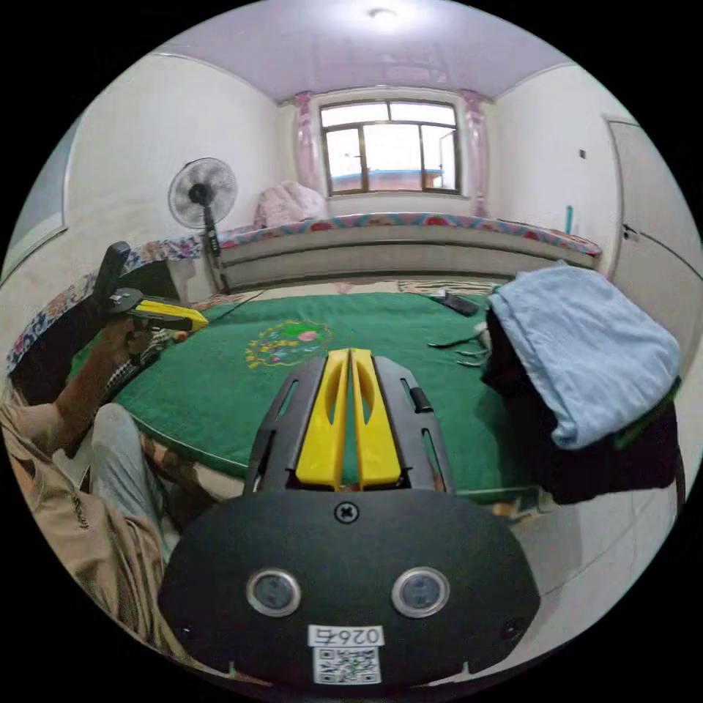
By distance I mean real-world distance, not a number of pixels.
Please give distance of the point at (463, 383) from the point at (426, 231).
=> 140.8 centimeters.
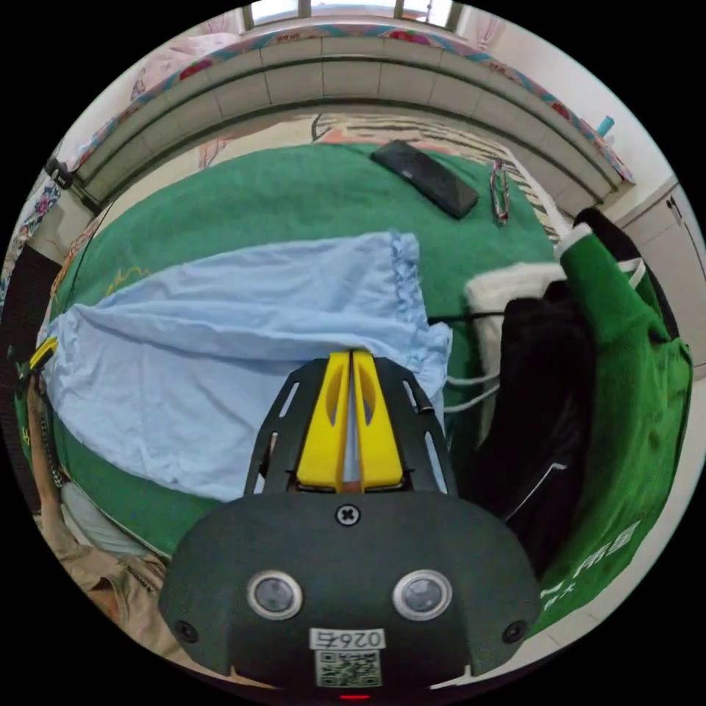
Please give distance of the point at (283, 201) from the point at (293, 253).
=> 13.2 centimeters.
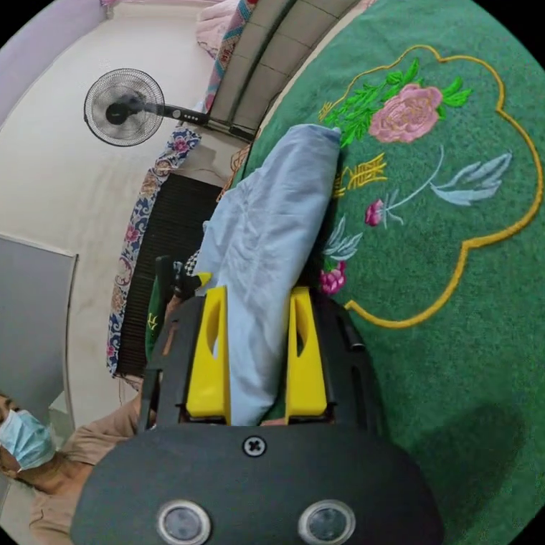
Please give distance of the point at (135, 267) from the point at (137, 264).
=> 1.9 centimeters.
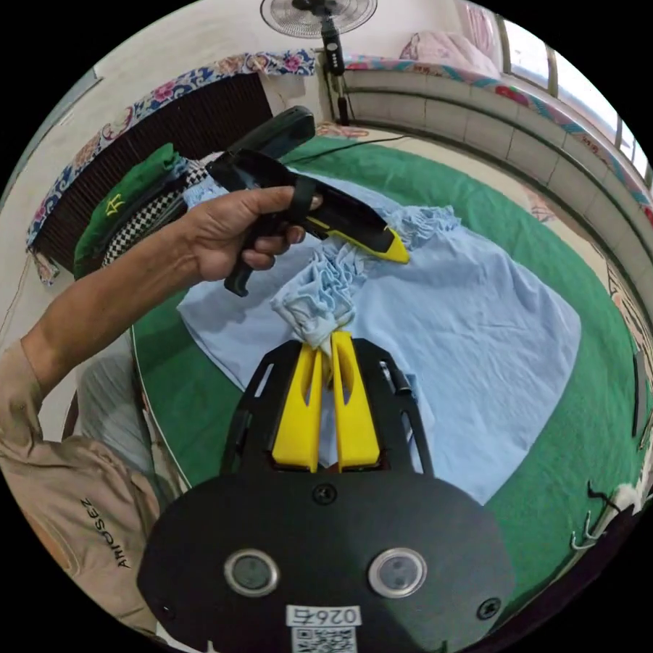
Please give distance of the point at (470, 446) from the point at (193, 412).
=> 36.5 centimeters.
